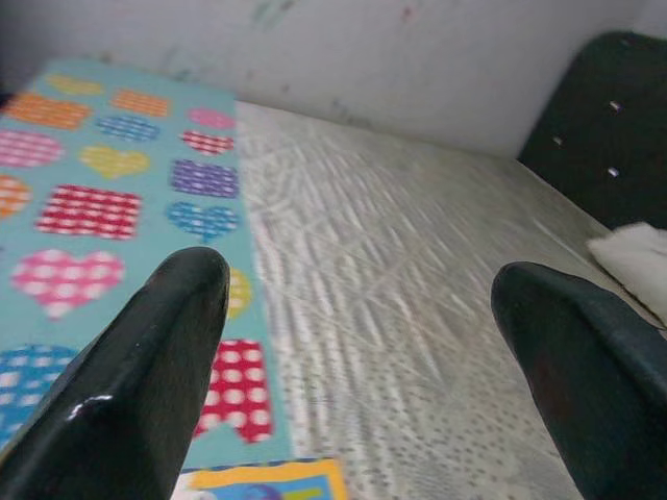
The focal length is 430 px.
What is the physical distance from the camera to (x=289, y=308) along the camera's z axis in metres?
0.63

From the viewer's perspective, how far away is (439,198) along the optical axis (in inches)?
46.46

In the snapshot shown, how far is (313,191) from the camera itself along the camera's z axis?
3.169 feet

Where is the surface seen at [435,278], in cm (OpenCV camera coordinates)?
(17.9, 5.5, 81.9)

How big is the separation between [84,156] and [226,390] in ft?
1.86

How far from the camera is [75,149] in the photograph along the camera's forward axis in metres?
0.80

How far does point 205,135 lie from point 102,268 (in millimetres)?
537

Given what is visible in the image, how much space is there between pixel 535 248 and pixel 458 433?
2.359 ft

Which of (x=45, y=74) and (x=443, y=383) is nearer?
(x=443, y=383)

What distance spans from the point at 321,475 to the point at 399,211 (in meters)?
0.69

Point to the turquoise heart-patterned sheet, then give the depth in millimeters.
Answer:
(95, 208), 680 millimeters

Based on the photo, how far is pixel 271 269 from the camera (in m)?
0.69

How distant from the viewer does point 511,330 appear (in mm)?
97

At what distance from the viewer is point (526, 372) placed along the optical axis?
9.1 cm

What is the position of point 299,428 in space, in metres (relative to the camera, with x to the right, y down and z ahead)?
(-0.048, 0.200, 0.475)

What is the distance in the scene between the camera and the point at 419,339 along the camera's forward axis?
66.1cm

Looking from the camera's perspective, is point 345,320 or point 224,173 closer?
point 345,320

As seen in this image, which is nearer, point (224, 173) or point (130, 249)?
point (130, 249)
